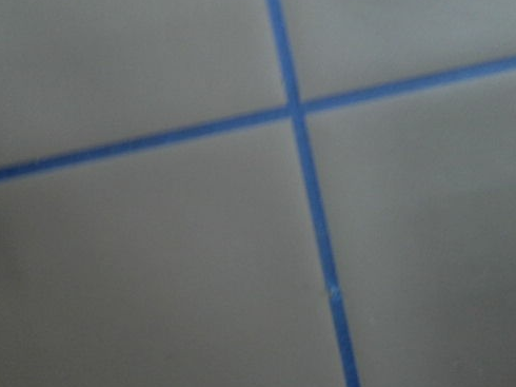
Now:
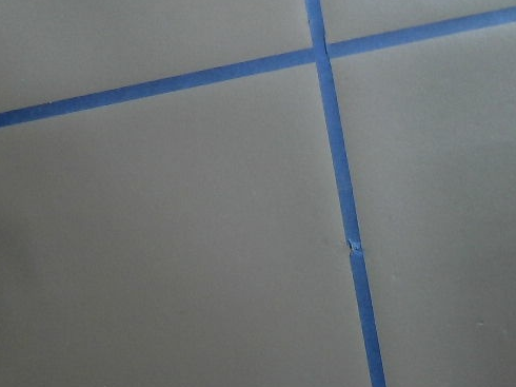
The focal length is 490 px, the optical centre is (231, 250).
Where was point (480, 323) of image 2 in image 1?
[455, 361]
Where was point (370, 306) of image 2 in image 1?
[350, 348]
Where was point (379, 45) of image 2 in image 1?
[351, 102]
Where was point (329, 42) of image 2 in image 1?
[303, 100]
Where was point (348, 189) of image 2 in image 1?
[325, 237]
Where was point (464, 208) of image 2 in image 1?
[436, 253]
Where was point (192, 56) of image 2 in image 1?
[174, 115]
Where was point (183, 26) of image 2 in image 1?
[165, 87]
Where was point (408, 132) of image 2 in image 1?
[380, 182]
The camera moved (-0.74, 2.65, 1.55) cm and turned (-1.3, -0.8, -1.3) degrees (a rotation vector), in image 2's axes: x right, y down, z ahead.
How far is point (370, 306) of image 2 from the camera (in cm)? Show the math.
In image 1: (350, 348)
Lens distortion: small
With the camera's turn undone = (350, 348) rotated by (1.3, 0.8, 1.3) degrees = (355, 340)
Shift in y = 340 - 306 = 34 px
Pixels from centre = 340 - 250 = 90 px
Depth = (focal length · move down - pixels from centre · move ahead) / shift = (490 · 2.65 - 90 · 1.55) / 34 = (1298.5 - 139.5) / 34 = 1159 / 34 = 34.1 cm
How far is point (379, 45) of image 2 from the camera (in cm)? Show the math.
In image 1: (351, 102)
Lens distortion: small
With the camera's turn undone = (351, 102) rotated by (1.3, 0.8, 1.3) degrees = (363, 92)
Shift in y = 92 - 45 = 47 px
Pixels from centre = 92 - 250 = -158 px
Depth = (focal length · move down - pixels from centre · move ahead) / shift = (490 · 2.65 - (-158) · 1.55) / 47 = (1298.5 - (-244.9)) / 47 = 1543.4 / 47 = 32.8 cm
